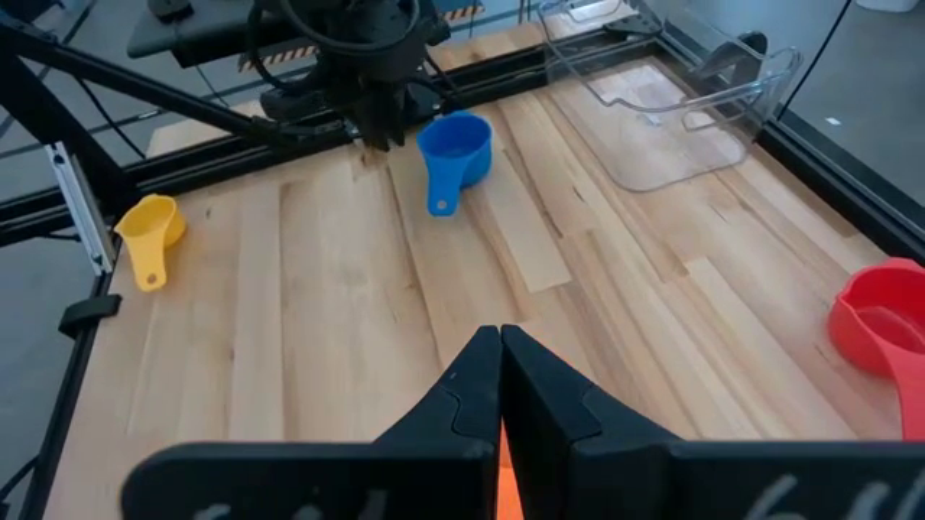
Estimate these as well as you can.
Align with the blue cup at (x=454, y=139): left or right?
Left
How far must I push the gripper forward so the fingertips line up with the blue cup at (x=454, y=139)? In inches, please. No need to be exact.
18 inches
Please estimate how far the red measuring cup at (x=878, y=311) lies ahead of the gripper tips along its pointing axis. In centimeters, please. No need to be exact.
23 centimeters
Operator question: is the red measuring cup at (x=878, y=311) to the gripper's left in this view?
No
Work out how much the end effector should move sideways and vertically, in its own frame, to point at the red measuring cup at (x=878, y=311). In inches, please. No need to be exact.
12 inches to the right, 4 inches down
